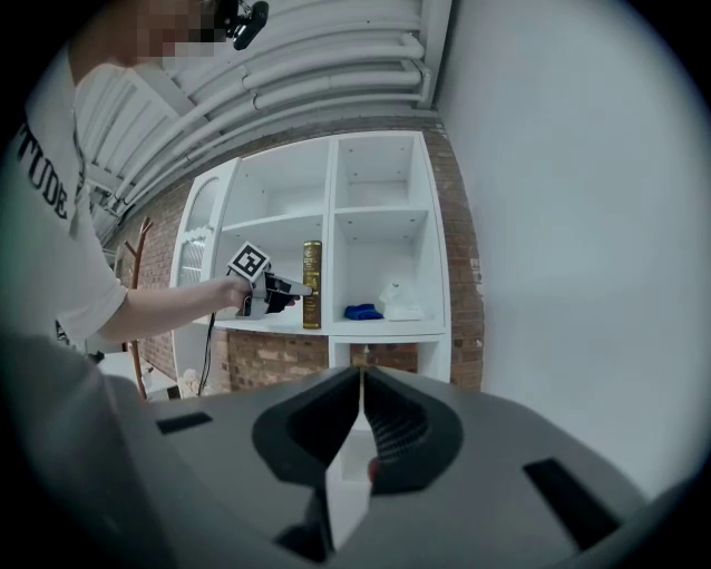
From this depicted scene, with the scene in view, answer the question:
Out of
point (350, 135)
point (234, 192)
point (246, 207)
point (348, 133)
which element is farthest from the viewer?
point (348, 133)

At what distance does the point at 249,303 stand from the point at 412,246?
55.3 cm

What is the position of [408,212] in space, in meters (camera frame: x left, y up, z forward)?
(-0.141, 0.195, 0.418)

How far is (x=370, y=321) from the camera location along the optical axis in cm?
42.8

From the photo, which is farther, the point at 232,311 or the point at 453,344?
the point at 453,344

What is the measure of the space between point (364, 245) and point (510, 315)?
60.7 cm

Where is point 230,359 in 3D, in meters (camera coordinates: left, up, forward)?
(0.684, -0.404, 0.752)

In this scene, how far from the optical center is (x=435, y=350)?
0.393 metres

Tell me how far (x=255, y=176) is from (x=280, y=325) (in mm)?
663

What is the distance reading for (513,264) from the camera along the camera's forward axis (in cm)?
45.3

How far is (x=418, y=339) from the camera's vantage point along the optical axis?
369 millimetres

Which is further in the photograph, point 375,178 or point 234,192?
point 375,178

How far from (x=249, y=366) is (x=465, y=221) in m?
1.301

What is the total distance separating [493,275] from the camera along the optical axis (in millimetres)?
569

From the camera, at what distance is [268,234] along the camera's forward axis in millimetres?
543

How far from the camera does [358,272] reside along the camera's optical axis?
629mm

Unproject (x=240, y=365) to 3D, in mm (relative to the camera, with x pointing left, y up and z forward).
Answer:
(611, -428, 741)

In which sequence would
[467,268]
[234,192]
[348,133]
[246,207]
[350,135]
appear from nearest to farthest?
[350,135]
[234,192]
[246,207]
[467,268]
[348,133]

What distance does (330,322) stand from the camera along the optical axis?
39.7 cm

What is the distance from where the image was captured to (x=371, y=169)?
0.609 meters

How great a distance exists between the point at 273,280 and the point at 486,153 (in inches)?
36.40

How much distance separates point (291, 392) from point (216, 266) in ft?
1.984

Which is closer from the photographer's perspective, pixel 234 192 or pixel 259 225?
pixel 259 225
